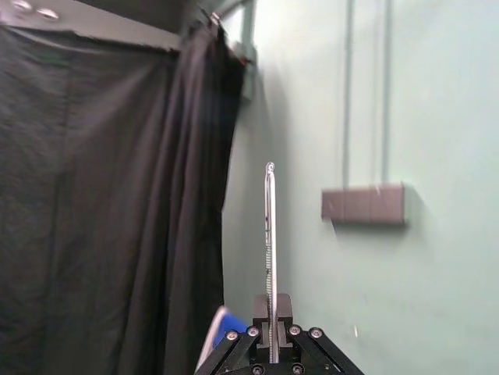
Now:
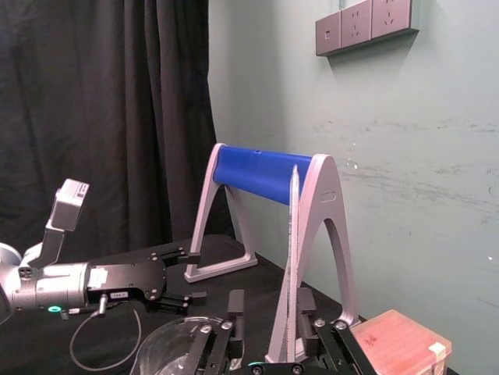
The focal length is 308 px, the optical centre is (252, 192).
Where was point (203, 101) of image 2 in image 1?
[215, 236]
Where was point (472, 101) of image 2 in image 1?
[462, 301]
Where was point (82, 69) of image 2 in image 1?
[112, 196]
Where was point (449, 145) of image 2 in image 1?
[445, 338]
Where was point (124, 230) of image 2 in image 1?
[115, 357]
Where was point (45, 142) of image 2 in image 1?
[61, 257]
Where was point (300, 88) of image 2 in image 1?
[306, 241]
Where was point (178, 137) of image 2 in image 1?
[187, 273]
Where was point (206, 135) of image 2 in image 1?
[213, 268]
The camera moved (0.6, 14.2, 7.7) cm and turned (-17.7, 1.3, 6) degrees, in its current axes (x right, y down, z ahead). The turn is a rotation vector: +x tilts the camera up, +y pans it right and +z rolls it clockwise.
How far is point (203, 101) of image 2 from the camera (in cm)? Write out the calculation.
Match in image 1: (215, 236)
Lens distortion: small
With the camera's turn undone = (215, 236) rotated by (17.7, -1.3, -6) degrees = (208, 144)
Parallax in y = 144 − 101 = 43 px
Pixels from centre = 144 − 192 = -48 px
Depth = (focal length × move down − pixels from centre × move ahead) / parallax = (308 × 14.2 − (-48) × 7.7) / 43 = (4373.6 − (-369.6)) / 43 = 4743.2 / 43 = 110.3 cm
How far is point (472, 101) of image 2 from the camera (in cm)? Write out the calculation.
Match in image 1: (462, 301)
Lens distortion: small
With the camera's turn undone = (462, 301) rotated by (17.7, -1.3, -6) degrees = (447, 181)
Parallax in y = 181 − 101 = 80 px
Pixels from centre = 181 − 192 = -11 px
Depth = (focal length × move down − pixels from centre × move ahead) / parallax = (308 × 14.2 − (-11) × 7.7) / 80 = (4373.6 − (-84.7)) / 80 = 4458.3 / 80 = 55.7 cm
